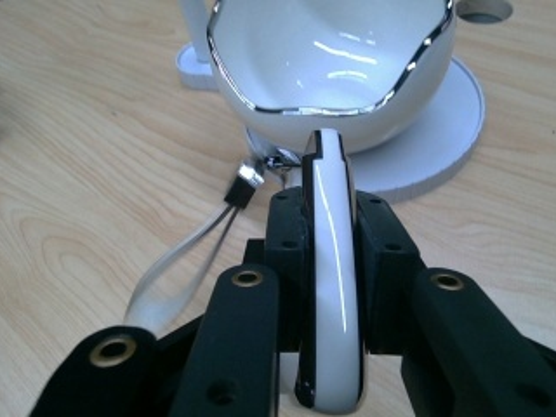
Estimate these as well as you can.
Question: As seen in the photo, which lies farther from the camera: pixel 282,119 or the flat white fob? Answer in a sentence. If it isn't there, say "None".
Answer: Comparing the flat white fob and pixel 282,119, the more distant object is pixel 282,119.

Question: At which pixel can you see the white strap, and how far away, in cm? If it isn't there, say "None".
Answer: 183,256, 23 centimeters

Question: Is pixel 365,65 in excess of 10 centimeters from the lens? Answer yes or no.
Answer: yes

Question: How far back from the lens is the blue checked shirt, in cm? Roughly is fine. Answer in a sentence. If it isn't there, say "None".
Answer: None

